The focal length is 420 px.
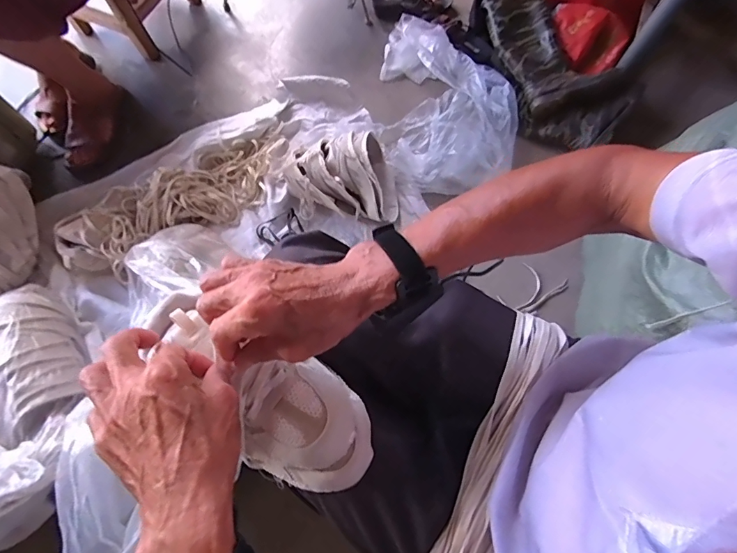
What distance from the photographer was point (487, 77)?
1.122 meters

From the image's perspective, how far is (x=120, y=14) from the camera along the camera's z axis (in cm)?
110.7

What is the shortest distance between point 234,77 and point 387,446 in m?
1.193

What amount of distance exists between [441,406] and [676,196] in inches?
10.56

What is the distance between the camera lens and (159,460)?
0.860 feet

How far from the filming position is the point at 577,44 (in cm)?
114.5

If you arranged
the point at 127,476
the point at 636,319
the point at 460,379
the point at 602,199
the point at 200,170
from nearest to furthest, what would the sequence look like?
the point at 127,476 < the point at 602,199 < the point at 460,379 < the point at 636,319 < the point at 200,170

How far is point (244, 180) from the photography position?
42.07 inches

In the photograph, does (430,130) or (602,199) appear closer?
(602,199)

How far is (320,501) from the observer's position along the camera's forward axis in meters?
0.397

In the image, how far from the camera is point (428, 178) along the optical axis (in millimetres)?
1065

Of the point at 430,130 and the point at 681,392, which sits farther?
the point at 430,130

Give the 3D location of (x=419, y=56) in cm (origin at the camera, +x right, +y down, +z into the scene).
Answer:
(13.8, -59.1, 113.9)

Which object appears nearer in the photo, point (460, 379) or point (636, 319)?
point (460, 379)

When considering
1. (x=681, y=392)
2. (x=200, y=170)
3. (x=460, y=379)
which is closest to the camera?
(x=681, y=392)

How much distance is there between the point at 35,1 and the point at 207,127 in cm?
40.6

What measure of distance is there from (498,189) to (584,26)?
3.743ft

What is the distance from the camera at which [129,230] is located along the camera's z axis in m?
0.960

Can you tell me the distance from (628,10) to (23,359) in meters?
1.646

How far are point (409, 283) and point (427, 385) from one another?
0.150 m

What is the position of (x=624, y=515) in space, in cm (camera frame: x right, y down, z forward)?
(15.0, 14.0, 24.8)

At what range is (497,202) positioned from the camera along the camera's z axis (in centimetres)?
33.0

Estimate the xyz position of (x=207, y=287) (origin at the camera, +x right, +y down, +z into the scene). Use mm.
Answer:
(-130, 9, 342)
